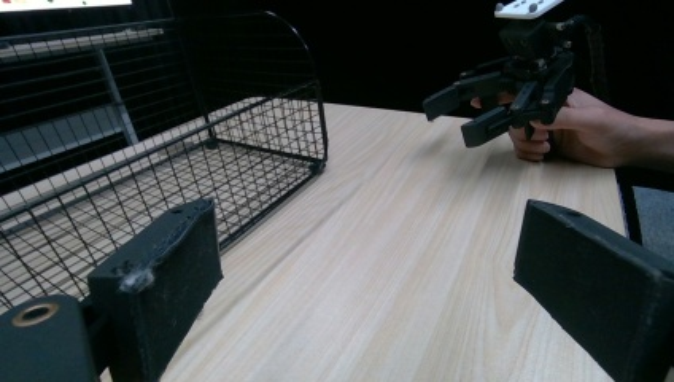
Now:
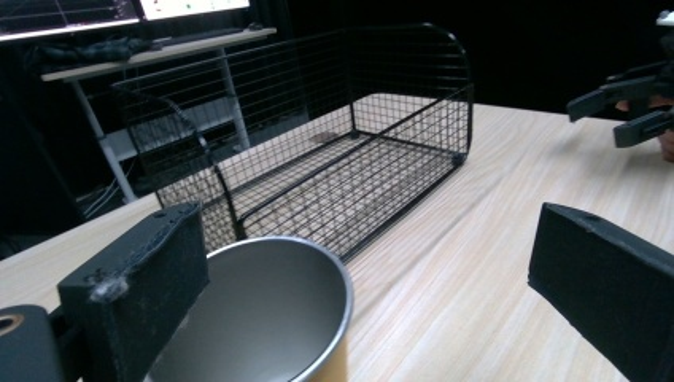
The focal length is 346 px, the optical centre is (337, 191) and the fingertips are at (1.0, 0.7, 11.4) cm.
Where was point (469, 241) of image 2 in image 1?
[314, 260]
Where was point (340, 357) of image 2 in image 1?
out of view
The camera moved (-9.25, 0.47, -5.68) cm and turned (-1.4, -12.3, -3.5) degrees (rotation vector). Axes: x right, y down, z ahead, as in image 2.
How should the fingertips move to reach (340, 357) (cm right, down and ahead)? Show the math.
In image 1: out of view, so can't triangulate
Estimated depth ≈ 12.6 cm
Right of the camera = (x - centre x) * depth / focal length = (340 - 337) * 12.6 / 346 = 0.1 cm
Down from the camera = (y - centre y) * depth / focal length = (357 - 191) * 12.6 / 346 = 6.0 cm
From the fingertips = (right, down, depth) - fingertips = (0.1, 6.0, 12.6) - (1.0, 0.7, 11.4) = (-0.9, 5.3, 1.2) cm
Is that point where the fingertips would close? no
